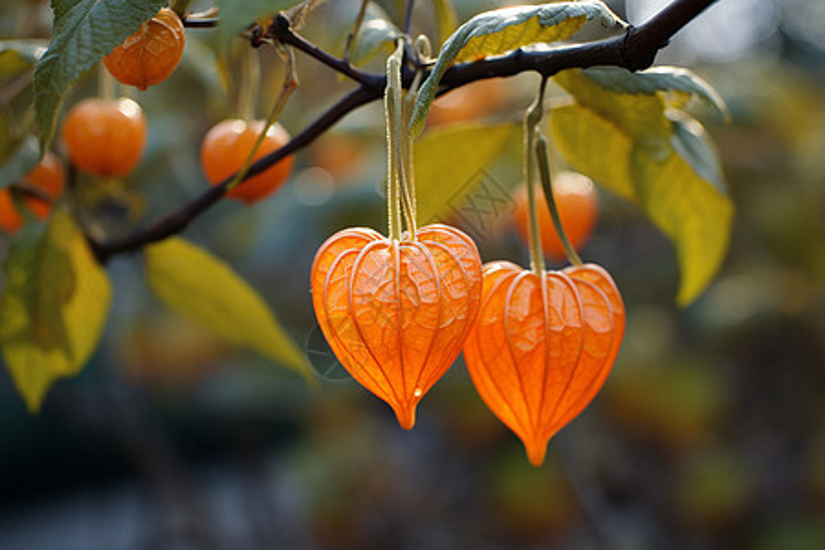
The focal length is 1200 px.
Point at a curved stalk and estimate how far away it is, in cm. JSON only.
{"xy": [552, 198], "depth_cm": 33.2}
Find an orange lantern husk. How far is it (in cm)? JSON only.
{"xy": [396, 307], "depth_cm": 28.8}
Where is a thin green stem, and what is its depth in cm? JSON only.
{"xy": [530, 176], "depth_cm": 32.9}
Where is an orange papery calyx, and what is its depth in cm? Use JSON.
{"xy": [543, 347], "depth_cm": 31.7}
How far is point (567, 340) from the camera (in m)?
0.318
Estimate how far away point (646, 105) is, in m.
0.344
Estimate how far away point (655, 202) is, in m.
0.379
